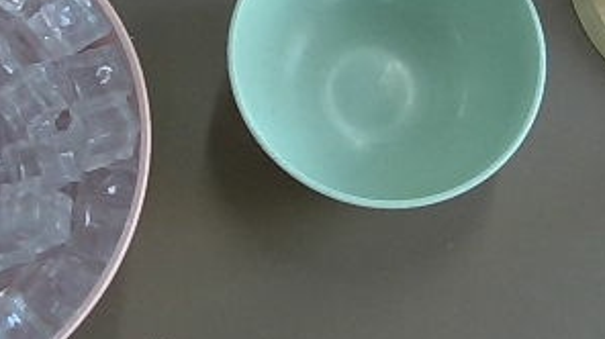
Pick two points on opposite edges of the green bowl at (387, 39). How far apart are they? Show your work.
Real size: about 13.3 cm
Edges: (229, 58), (544, 58)
Size in pixels = 544 - 229 = 315 px
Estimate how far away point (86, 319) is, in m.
0.424
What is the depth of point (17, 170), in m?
0.386
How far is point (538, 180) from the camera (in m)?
0.443
